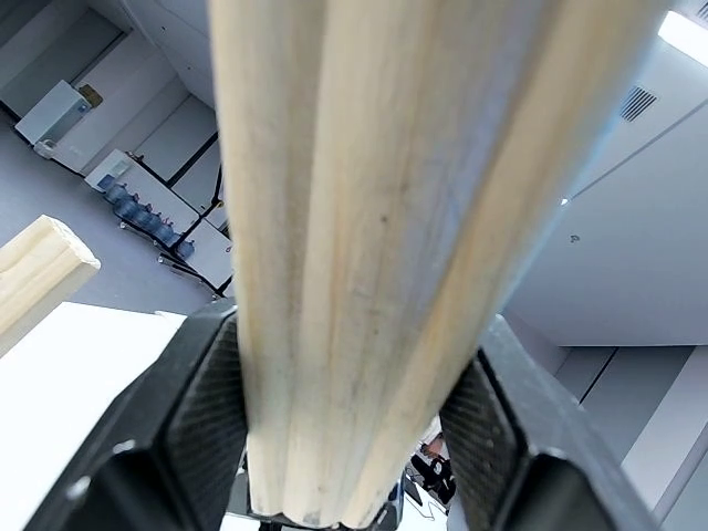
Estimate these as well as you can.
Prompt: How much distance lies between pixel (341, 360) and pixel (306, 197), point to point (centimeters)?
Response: 3.1 centimeters

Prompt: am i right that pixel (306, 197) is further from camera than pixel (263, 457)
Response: nope

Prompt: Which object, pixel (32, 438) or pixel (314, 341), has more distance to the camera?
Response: pixel (32, 438)

